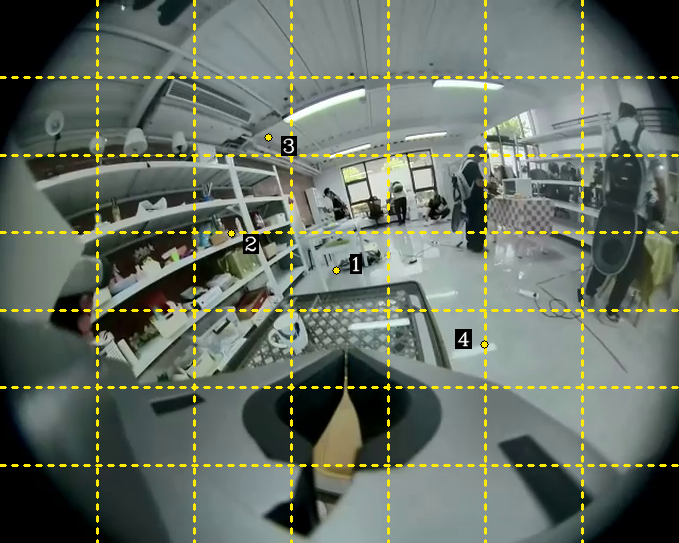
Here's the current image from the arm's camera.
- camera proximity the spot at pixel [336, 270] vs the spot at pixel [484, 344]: The spot at pixel [484, 344].
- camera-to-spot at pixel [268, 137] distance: 266 centimeters.
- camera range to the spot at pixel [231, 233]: 163 centimeters.
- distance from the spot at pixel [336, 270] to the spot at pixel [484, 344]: 229 centimeters.
